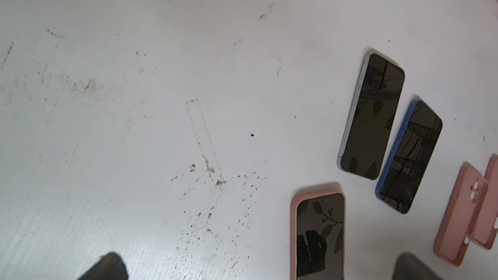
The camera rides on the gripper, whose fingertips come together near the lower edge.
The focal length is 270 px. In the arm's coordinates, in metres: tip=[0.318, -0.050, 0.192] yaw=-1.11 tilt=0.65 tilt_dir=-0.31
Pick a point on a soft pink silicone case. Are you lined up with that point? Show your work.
Soft pink silicone case: pixel (325, 189)
Spot straight below the gripper: (167, 169)
Gap right in the image ≈ 0.186 m
Gap up in the image ≈ -0.040 m
Image right, in the arm's axes = (cos(yaw), sin(yaw)) = (cos(-1.11), sin(-1.11)) = (0.445, -0.896)
Image up, in the arm's axes = (-sin(yaw), cos(yaw)) = (0.896, 0.445)
Move = gap right · image right + gap up · image up = 0.186 · (0.445, -0.896) + (-0.040) · (0.896, 0.445) = (0.047, -0.184) m
Target = tip + move = (0.318, -0.050) + (0.047, -0.184) = (0.365, -0.234) m
Length of the move = √(0.047² + (-0.184)²) = 0.190 m
Lined up (within 0.02 m)? 0.190 ≥ 0.02, so no
